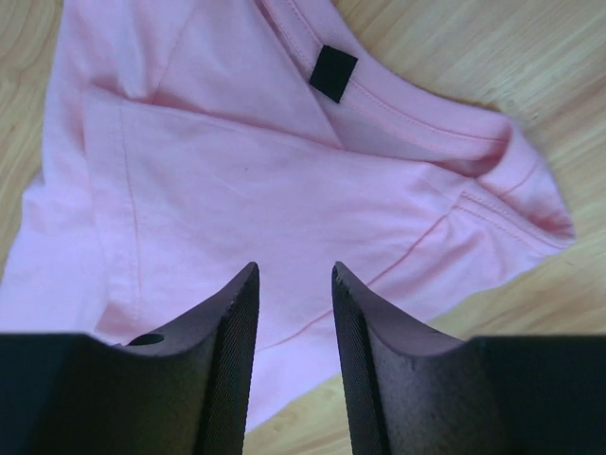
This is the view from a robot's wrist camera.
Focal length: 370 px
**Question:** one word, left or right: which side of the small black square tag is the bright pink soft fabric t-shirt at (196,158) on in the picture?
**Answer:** left

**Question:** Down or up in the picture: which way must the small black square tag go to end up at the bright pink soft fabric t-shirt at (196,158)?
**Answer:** down

